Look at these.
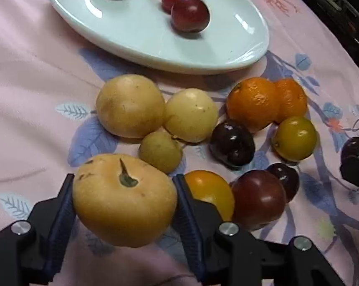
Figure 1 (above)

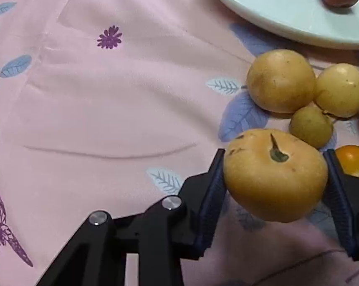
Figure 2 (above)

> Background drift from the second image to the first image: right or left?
left
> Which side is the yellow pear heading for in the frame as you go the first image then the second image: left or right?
right
